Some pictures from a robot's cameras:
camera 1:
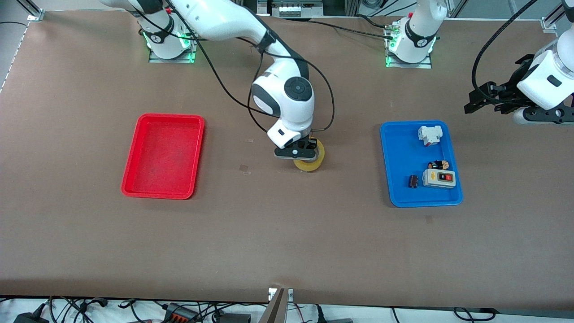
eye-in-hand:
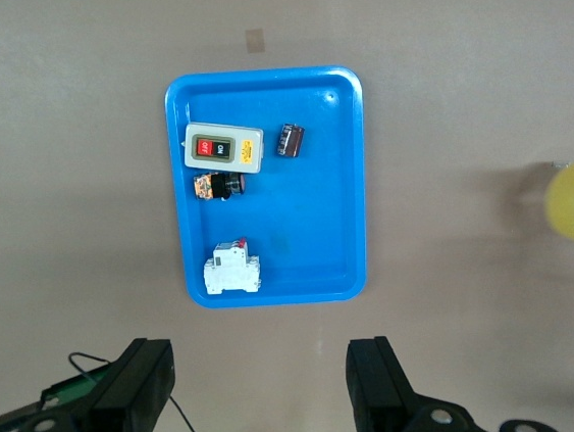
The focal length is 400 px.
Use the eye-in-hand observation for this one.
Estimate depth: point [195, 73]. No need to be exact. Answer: 52 cm
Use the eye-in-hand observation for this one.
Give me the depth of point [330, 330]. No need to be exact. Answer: 63 cm
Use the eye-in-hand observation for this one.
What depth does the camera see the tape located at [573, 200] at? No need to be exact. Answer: 48 cm
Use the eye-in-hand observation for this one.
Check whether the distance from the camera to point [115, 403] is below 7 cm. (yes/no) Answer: no
